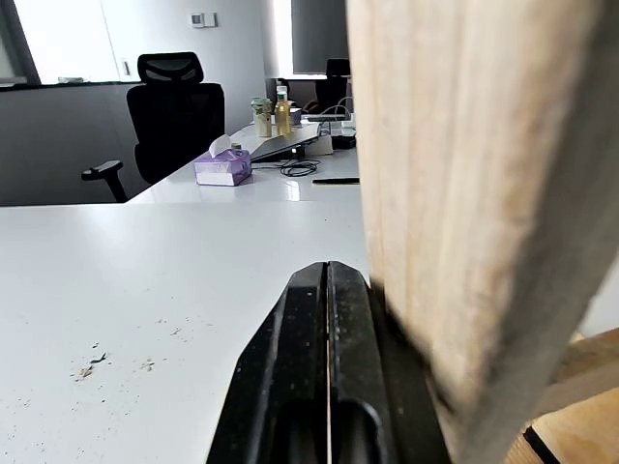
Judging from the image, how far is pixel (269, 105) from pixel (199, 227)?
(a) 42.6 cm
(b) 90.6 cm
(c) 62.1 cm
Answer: b
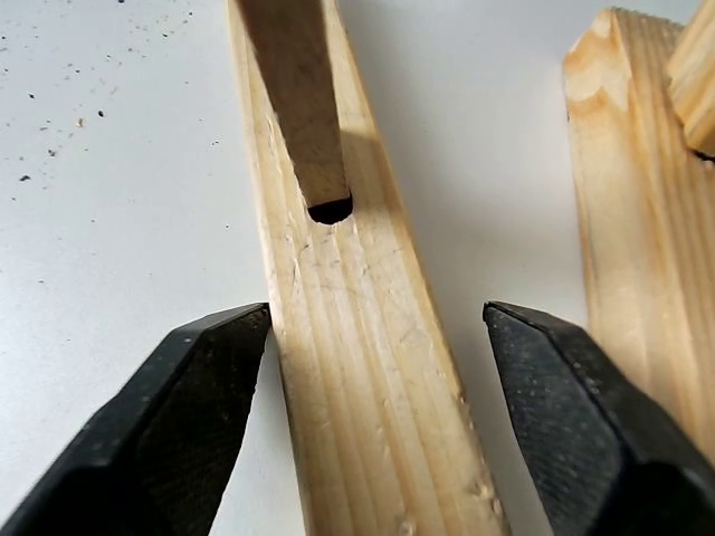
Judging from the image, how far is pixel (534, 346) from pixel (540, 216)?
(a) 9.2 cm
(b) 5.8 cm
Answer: b
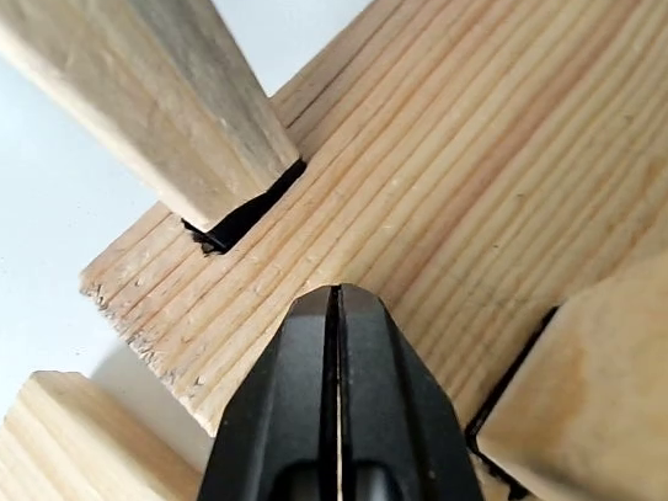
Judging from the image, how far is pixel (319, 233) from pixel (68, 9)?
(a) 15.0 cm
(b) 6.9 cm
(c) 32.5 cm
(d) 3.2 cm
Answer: b
